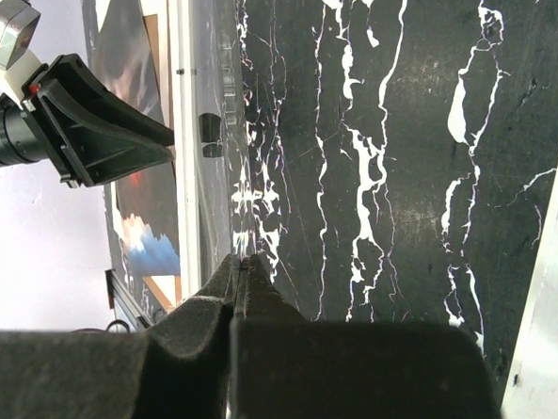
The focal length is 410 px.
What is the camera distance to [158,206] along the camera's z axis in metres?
0.523

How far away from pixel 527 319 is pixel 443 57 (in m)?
0.113

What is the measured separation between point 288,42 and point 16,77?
8.68 inches

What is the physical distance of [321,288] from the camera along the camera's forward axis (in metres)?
0.279

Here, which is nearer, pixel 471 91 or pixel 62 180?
pixel 471 91

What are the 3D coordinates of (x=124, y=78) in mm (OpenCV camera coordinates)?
(-217, -183, 563)

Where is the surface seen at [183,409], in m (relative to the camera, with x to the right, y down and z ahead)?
(-0.012, 0.026, 0.051)

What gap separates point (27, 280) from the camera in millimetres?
788

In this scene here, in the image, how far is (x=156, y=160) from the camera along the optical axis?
1.265ft

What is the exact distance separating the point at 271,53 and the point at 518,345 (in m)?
0.227

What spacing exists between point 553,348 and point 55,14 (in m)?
0.860

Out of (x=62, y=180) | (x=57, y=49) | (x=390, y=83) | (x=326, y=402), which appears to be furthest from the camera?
(x=57, y=49)

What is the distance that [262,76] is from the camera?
0.299 m

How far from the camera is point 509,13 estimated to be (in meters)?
0.158

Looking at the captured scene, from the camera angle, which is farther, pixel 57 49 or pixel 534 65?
pixel 57 49

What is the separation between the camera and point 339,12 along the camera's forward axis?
0.750 feet

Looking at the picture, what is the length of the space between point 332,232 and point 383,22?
0.401 feet

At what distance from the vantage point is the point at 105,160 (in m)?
0.372

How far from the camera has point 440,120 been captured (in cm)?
18.8

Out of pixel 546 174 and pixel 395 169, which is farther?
pixel 395 169

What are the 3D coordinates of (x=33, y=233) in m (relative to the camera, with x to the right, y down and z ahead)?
(-0.481, 0.048, 0.774)

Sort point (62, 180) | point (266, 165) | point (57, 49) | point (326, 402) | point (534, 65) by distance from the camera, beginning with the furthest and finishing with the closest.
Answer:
point (57, 49), point (62, 180), point (266, 165), point (534, 65), point (326, 402)

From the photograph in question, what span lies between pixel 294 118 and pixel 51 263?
73.1cm
